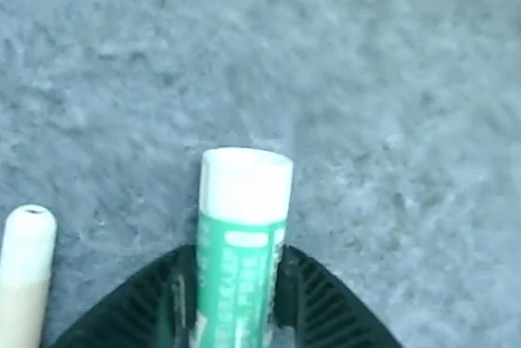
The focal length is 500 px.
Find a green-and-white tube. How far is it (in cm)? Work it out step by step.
Location: (236, 281)
Opposite edges: (198, 291), (274, 296)
Span in pixels = sqrt((274 - 198)^2 + (296 - 291)^2) = 76 px
True span: about 1.7 cm
Distance from the camera = focal length * true span / span in pixels = 500 * 1.7 / 76 = 11.2 cm
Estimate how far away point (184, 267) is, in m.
0.11
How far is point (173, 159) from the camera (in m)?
0.12
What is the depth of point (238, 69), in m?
0.12
